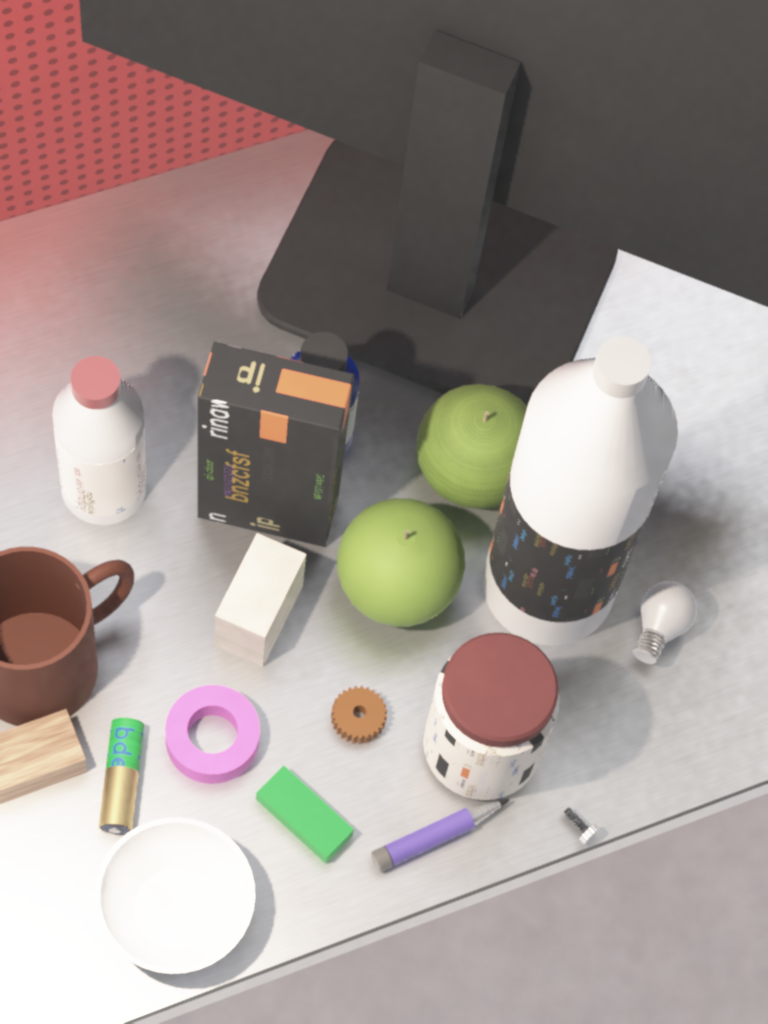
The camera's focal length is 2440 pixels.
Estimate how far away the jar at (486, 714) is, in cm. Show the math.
Physical size: about 7.3 cm
Endpoints: (432, 700), (550, 731)
Size in the image = sqrt((550 - 432)^2 + (731 - 700)^2) = 122 px
Depth = focal length * physical size / size in the image = 2440 * 7.3 / 122 = 146.0 cm
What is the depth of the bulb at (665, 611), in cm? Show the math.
Physical size: about 4.5 cm
Endpoints: (640, 638), (688, 589)
Size in the image = sqrt((688 - 640)^2 + (638 - 589)^2) = 69 px
Depth = focal length * physical size / size in the image = 2440 * 4.5 / 69 = 159.1 cm
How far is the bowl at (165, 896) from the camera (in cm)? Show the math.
Physical size: about 9.6 cm
Endpoints: (95, 896), (254, 896)
Size in the image = 254 - 95 = 159 px
Depth = focal length * physical size / size in the image = 2440 * 9.6 / 159 = 147.3 cm
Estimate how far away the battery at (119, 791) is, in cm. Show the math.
Physical size: about 7.3 cm
Endpoints: (114, 833), (128, 718)
Size in the image = sqrt((128 - 114)^2 + (833 - 718)^2) = 116 px
Depth = focal length * physical size / size in the image = 2440 * 7.3 / 116 = 153.6 cm
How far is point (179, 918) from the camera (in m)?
1.49
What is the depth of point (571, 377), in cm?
137.0
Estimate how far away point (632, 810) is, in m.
1.55
